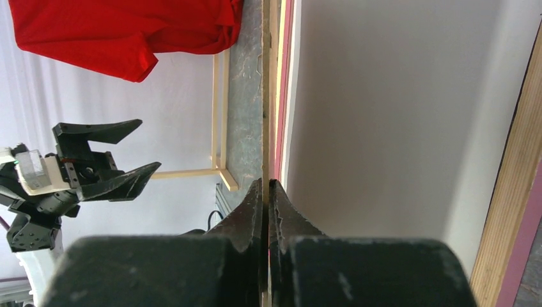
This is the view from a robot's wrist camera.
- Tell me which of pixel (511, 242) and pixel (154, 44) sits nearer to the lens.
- Pixel (511, 242)
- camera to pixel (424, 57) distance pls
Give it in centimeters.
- Around 21.4 centimetres
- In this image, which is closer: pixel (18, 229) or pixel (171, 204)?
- Pixel (18, 229)
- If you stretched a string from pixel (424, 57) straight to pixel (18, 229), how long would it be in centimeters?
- Around 62.2 centimetres
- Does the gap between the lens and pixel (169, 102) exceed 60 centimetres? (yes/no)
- Yes
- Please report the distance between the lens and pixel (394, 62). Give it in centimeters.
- Around 24.2 centimetres
